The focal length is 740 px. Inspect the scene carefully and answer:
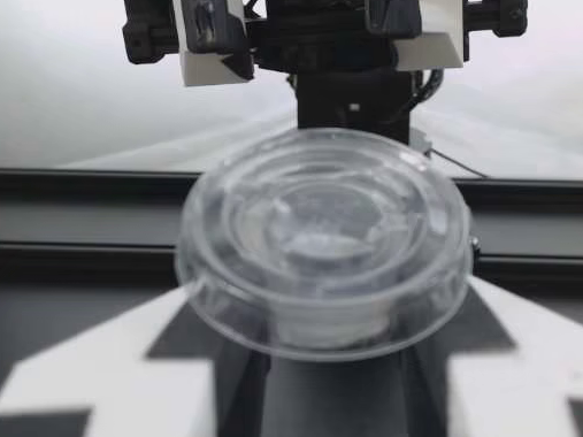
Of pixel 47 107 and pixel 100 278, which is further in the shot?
pixel 47 107

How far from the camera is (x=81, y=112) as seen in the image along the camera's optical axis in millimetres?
837

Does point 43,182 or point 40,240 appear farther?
point 43,182

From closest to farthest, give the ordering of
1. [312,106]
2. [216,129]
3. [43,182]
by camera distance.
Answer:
[312,106] → [43,182] → [216,129]

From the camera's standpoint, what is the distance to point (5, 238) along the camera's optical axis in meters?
0.627

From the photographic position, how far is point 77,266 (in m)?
0.601

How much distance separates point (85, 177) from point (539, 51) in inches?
19.60

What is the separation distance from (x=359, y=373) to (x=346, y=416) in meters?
0.044

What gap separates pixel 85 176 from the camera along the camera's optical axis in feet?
2.500

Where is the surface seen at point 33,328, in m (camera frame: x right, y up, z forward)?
(-0.179, -0.077, 0.523)

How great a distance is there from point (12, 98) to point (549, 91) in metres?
0.582

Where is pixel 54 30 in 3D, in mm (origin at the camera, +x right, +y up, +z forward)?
(-248, 198, 790)

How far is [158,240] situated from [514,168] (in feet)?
1.439

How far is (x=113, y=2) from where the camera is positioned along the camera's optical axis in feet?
2.601

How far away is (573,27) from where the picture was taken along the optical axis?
0.754m

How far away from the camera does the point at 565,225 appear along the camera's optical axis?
25.60 inches

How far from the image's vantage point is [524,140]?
834mm

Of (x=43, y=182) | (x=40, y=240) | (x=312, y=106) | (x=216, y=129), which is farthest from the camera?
(x=216, y=129)

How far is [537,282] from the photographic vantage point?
56.2 centimetres

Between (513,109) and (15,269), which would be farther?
(513,109)

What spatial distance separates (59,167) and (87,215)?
0.179 meters

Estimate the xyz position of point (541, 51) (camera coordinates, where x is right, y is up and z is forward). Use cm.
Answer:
(27.0, 18.2, 78.1)
